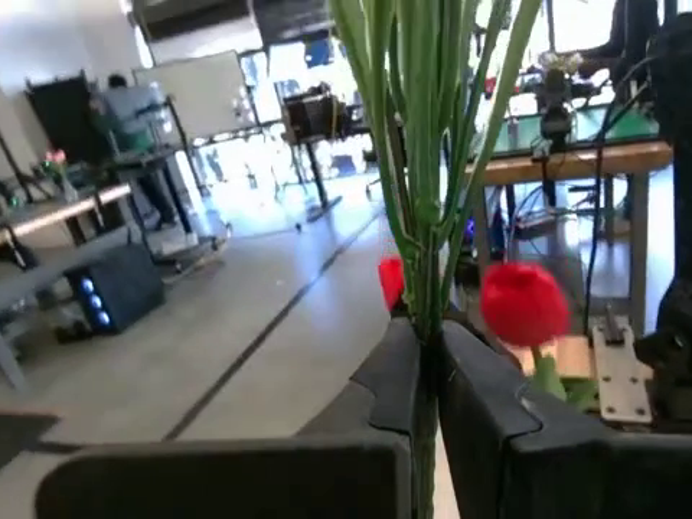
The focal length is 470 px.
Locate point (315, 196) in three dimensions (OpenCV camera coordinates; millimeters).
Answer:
(-262, -548, 4141)

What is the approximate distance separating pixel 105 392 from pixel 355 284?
52.16 inches

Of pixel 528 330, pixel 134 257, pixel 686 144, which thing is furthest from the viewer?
pixel 134 257

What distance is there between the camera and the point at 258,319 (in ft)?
8.367

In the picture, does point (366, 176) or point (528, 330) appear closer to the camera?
point (528, 330)

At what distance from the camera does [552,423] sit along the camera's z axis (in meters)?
0.059

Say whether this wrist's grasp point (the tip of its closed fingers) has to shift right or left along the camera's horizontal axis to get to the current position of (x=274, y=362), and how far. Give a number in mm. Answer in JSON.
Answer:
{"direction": "left", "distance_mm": 335}

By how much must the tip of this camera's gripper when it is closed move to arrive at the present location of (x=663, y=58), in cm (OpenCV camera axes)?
(23.8, -18.3, 24.8)

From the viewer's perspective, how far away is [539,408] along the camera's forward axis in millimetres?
63

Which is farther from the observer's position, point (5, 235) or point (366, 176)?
point (366, 176)

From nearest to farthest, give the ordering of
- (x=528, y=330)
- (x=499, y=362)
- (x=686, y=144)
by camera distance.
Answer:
(x=499, y=362)
(x=528, y=330)
(x=686, y=144)

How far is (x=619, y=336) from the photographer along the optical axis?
563 mm

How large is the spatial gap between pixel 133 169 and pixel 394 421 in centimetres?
339.0

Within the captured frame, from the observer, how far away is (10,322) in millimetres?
2899

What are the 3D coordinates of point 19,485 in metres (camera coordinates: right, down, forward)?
(-1.210, 0.840, 1.823)

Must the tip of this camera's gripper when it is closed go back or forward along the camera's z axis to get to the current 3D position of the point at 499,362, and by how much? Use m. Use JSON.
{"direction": "back", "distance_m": 0.027}

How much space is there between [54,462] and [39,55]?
2.879m

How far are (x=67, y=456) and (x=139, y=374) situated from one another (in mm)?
492

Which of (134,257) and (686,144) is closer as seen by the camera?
(686,144)

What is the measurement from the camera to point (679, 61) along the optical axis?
34.6 cm

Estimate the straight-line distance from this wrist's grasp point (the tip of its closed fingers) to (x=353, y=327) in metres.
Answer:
2.137

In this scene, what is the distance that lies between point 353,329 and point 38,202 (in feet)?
6.606

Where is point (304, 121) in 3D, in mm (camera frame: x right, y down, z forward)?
(-276, -948, 3262)

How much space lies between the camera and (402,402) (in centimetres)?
6.7

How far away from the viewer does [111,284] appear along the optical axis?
2763mm

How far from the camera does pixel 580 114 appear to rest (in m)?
1.424

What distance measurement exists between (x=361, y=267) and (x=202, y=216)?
1797 millimetres
